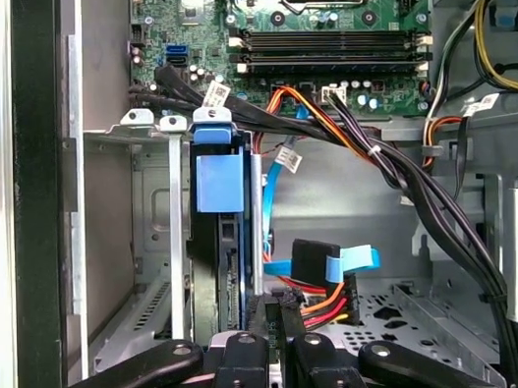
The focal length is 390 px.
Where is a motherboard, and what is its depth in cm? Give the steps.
Location: (256, 6)
Edge pixels: (132, 18), (429, 18)
Size in pixels = 429 - 132 = 297 px
Real size ≈ 24.4 cm
Depth = focal length · real size / size in pixels = 390 · 24.4 / 297 = 32.0 cm
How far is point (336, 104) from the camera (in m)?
0.281
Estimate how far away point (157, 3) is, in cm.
31.7
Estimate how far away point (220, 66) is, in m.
0.318
